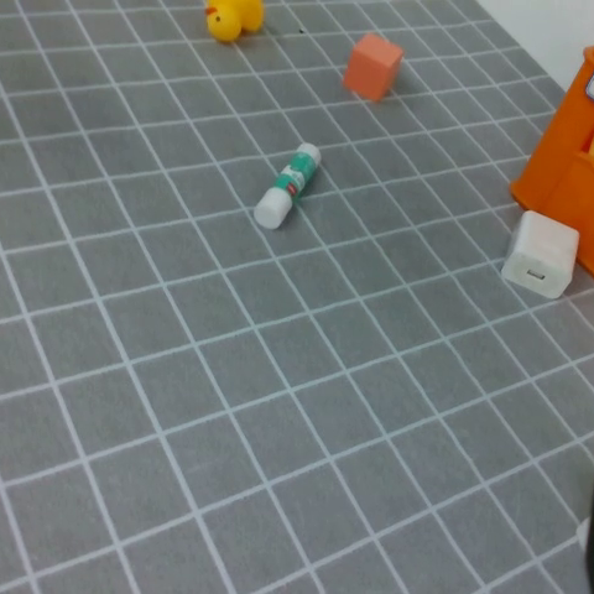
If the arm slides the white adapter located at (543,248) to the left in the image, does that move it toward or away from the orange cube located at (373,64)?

toward

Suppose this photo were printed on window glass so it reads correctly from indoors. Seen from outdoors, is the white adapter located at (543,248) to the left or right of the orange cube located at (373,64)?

left

